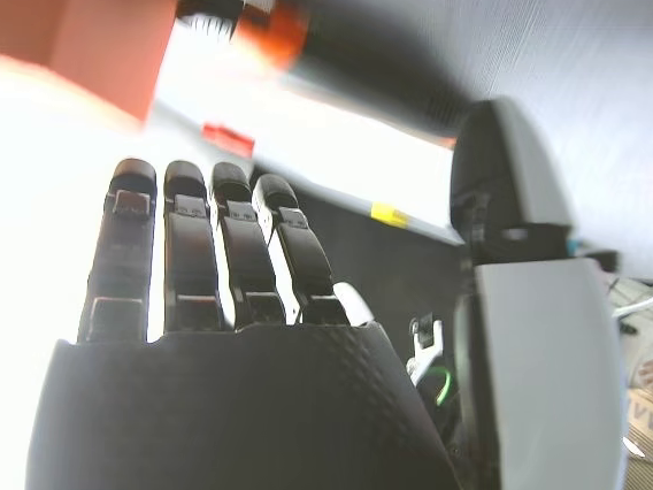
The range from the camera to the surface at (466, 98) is 17.1 centimeters.
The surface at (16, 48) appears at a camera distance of 10.6 centimeters.
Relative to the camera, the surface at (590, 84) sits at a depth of 12.9 centimeters.
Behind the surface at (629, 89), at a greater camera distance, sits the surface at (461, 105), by 5.5 centimeters.
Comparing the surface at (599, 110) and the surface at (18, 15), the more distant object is the surface at (599, 110).
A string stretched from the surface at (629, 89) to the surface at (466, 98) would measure 6.4 centimeters.
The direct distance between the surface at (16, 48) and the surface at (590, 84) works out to 18.6 centimeters.
